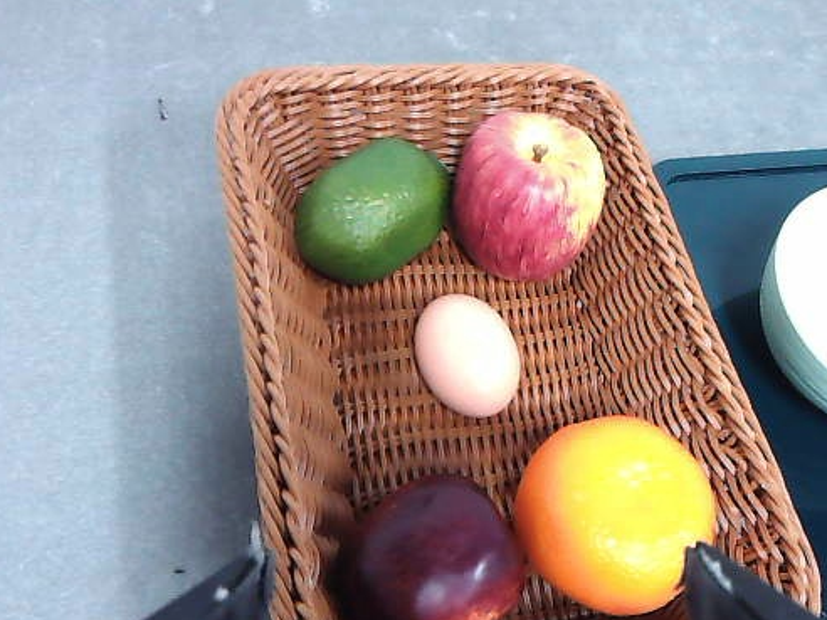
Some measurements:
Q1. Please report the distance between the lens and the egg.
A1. 325 millimetres

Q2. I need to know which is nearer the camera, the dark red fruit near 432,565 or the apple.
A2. the dark red fruit

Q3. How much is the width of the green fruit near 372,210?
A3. 55 millimetres

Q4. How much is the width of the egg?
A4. 43 millimetres

